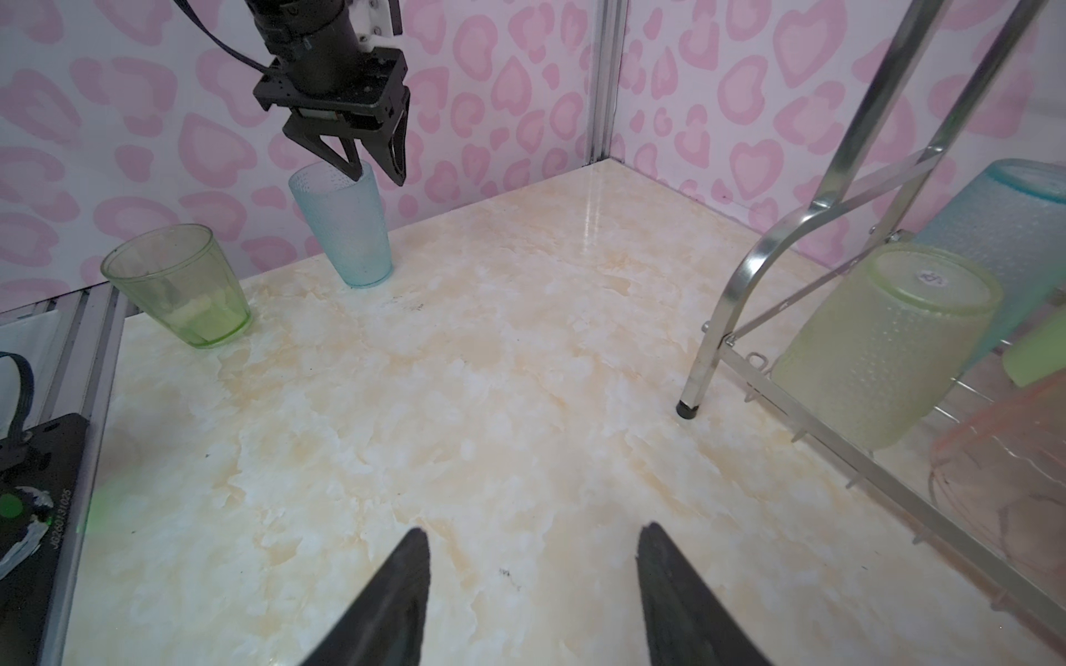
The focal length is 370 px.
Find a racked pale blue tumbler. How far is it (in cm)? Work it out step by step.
Pixel: (342, 209)
Endpoints: (315, 236), (382, 207)
Span in the image = √((382 - 315)² + (236 - 207)²) = 73 px
True span ≈ 7.2 cm
Depth = focal length × true span / span in the image = 370 × 7.2 / 73 = 36.5 cm
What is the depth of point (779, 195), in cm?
49.0
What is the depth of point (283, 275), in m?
0.455
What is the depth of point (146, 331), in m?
0.393
